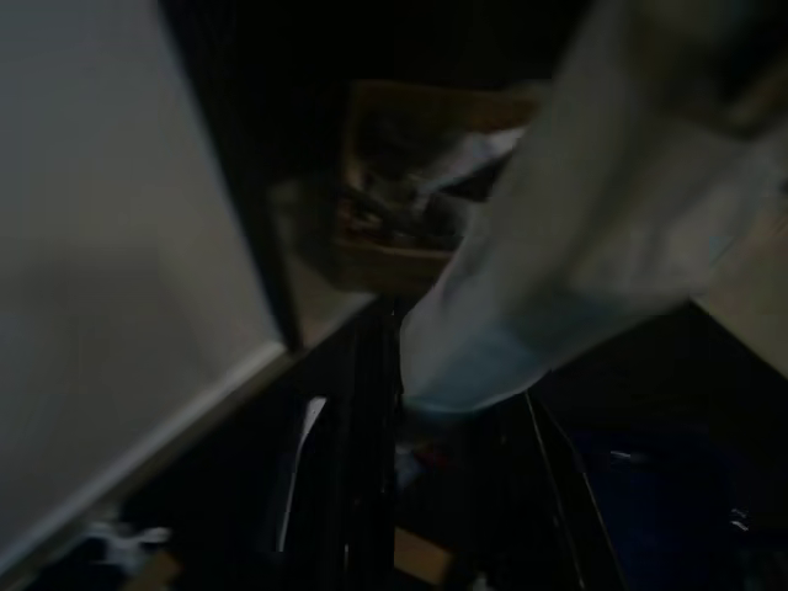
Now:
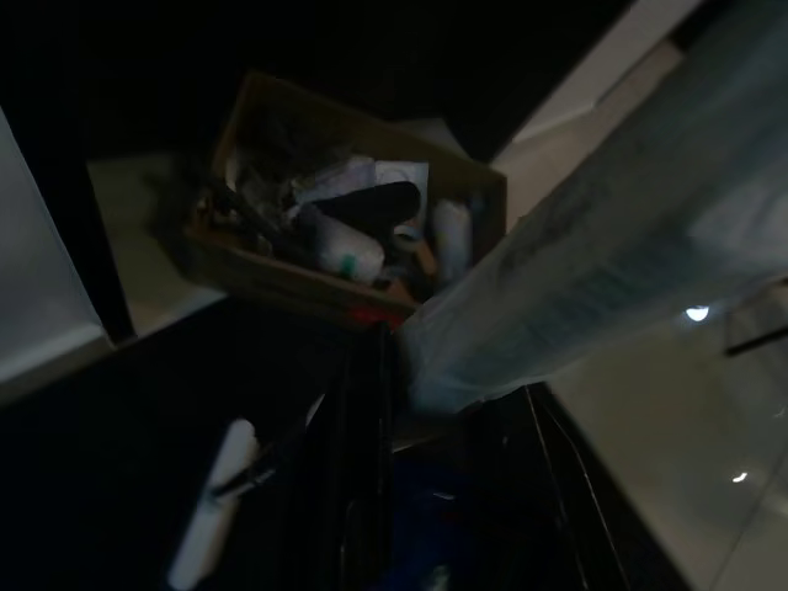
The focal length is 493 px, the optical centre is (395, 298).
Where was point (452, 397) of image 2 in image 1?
on the gripper
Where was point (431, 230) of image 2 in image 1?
hidden
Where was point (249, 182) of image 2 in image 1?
[374, 186]
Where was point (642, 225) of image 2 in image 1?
on the gripper
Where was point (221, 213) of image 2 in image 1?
[359, 219]
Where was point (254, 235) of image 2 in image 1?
[391, 233]
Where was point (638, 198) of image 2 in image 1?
on the gripper
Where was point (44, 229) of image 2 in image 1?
[244, 258]
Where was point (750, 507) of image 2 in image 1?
out of view
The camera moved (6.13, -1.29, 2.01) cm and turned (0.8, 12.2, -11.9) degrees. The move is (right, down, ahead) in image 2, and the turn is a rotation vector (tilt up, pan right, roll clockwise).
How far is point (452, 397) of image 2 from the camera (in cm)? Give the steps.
In image 1: it moves with the camera, so can't triangulate
Depth by eye ≈ 8.1 cm
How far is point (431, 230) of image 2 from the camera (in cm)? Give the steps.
In image 1: hidden, so can't triangulate
Depth by eye ≈ 83.6 cm
